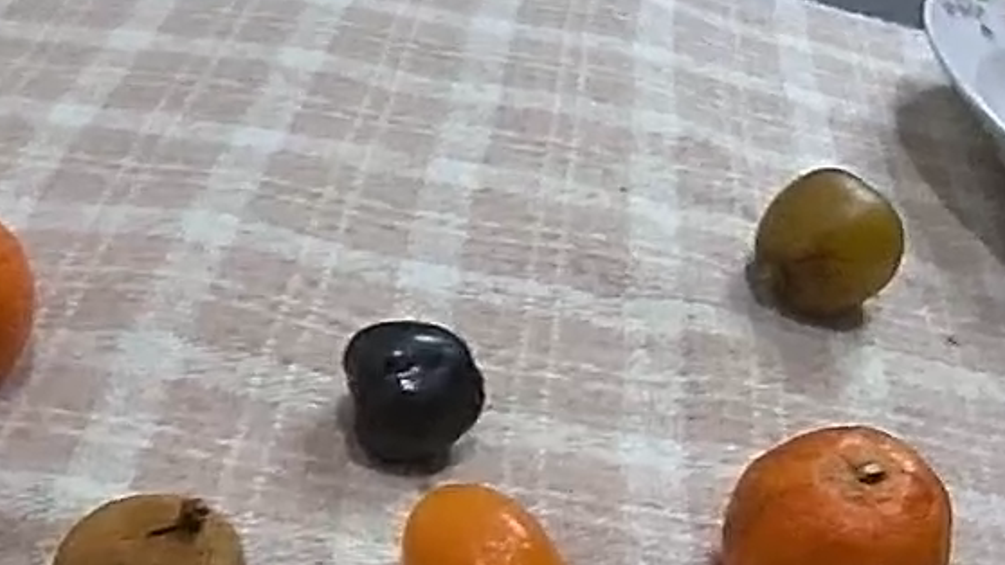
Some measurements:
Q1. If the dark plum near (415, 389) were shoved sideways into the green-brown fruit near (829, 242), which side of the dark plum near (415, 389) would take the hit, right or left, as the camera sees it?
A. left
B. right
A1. B

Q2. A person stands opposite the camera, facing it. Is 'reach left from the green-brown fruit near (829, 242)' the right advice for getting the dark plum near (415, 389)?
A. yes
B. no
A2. B

